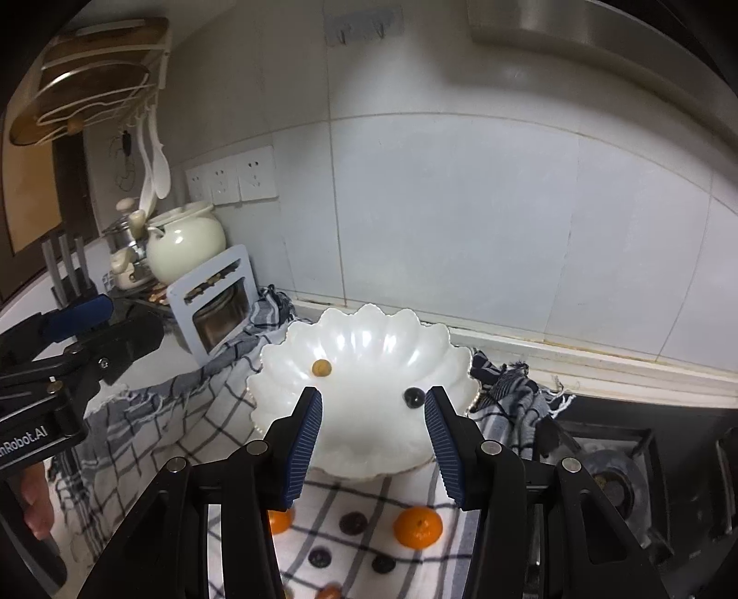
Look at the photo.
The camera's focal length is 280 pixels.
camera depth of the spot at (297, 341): 40.8 cm
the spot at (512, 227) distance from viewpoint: 32.4 cm
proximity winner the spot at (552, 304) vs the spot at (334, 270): the spot at (552, 304)
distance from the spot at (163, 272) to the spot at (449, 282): 46.8 cm
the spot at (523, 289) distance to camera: 36.3 cm
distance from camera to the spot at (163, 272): 38.3 cm
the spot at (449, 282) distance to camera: 40.3 cm
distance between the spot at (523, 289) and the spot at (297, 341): 33.7 cm
